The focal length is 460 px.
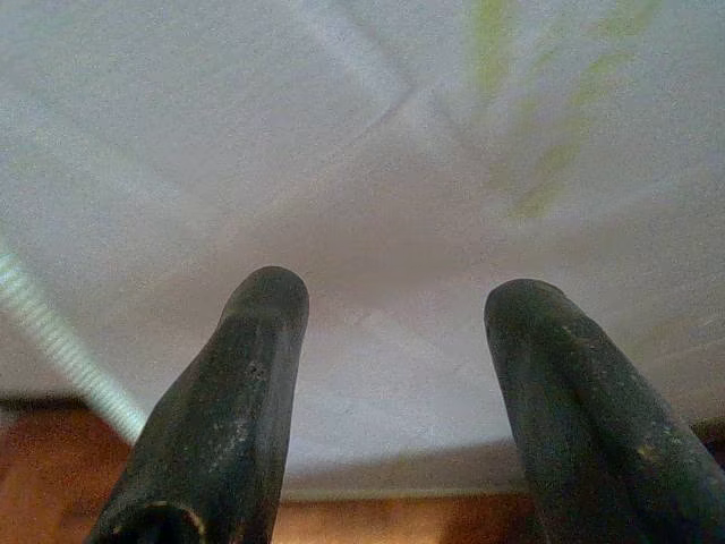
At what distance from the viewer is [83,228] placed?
24.6cm

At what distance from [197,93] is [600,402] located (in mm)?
178

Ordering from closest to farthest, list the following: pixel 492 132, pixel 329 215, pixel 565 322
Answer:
pixel 565 322 → pixel 492 132 → pixel 329 215

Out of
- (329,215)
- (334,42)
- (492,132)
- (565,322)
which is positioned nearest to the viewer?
(565,322)

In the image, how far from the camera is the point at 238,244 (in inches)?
9.94

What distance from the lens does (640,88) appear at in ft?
0.586

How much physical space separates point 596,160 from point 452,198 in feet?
0.218

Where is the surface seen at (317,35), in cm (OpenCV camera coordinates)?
(-1.6, -8.6, 16.2)

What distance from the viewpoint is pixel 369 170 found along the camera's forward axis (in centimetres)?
21.1

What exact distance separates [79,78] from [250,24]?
7.4cm

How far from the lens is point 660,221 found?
0.238m

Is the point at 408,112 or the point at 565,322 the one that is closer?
the point at 565,322

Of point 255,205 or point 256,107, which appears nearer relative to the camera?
point 256,107

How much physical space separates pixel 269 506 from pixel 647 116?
0.671 feet

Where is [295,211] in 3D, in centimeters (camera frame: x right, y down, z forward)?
(-3.4, -3.3, 23.2)

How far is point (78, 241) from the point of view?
0.835 feet

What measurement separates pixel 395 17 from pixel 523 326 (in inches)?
4.86

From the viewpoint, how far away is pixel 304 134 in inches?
7.69

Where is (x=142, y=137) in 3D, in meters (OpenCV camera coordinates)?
(-0.096, -0.061, 0.199)

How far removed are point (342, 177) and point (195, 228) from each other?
87 mm

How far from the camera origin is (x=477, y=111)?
18.7cm

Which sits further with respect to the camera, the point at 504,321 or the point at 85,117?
the point at 85,117

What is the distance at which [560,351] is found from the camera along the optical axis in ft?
0.235
